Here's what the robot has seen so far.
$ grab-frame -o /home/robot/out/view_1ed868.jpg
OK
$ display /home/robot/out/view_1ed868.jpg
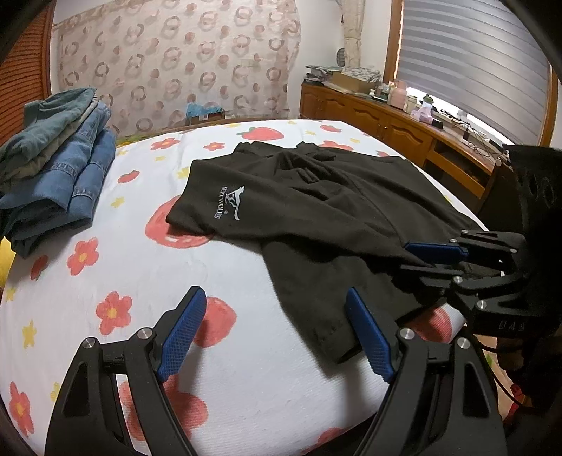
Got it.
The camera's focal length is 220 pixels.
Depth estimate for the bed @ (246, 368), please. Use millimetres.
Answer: 104
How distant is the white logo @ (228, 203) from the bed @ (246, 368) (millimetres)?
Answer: 132
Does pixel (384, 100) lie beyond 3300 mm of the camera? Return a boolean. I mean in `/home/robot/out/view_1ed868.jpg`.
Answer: False
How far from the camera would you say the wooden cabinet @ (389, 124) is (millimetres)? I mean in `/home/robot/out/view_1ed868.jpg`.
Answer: 1180
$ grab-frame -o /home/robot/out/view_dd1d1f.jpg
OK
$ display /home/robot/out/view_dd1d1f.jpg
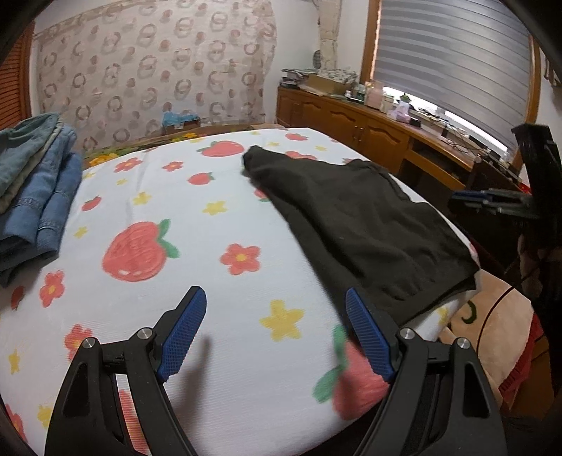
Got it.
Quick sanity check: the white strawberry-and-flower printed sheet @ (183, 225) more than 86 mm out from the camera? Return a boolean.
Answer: True
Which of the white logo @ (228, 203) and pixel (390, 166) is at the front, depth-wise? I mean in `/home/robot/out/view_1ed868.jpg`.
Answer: white logo @ (228, 203)
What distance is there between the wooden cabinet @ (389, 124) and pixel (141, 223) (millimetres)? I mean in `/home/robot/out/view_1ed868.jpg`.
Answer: 1534
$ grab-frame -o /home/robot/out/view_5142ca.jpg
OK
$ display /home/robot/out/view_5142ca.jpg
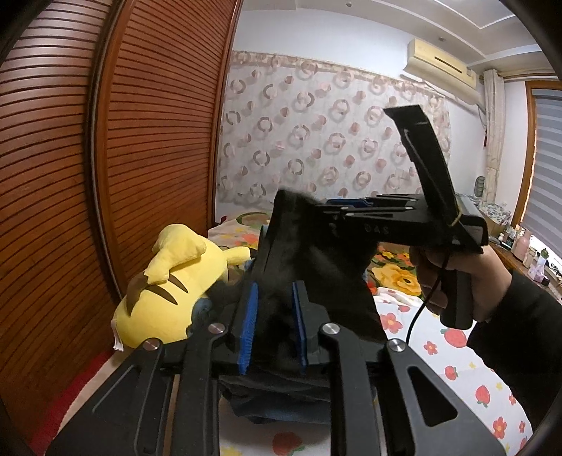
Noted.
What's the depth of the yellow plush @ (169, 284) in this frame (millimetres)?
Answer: 421
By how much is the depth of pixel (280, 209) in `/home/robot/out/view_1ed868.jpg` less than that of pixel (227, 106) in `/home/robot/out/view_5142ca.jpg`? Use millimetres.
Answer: 1553
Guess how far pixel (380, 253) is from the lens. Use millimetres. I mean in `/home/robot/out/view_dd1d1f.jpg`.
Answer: 171
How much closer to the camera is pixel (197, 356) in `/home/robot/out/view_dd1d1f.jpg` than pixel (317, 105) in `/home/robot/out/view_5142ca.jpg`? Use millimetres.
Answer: 1489
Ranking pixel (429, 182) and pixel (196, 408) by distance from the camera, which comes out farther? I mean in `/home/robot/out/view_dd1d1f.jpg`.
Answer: pixel (429, 182)
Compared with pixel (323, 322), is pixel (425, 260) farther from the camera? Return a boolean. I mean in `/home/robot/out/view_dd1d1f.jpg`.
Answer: True
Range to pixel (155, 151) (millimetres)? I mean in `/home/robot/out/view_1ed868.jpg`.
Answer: 296
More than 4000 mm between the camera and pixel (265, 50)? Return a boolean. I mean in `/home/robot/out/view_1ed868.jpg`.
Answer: False
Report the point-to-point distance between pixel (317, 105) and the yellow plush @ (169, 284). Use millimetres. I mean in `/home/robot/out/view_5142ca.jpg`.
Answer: 1809
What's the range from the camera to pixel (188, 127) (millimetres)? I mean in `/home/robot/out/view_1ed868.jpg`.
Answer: 1122
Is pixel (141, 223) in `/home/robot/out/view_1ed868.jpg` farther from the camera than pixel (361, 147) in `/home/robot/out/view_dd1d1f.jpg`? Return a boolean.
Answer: False
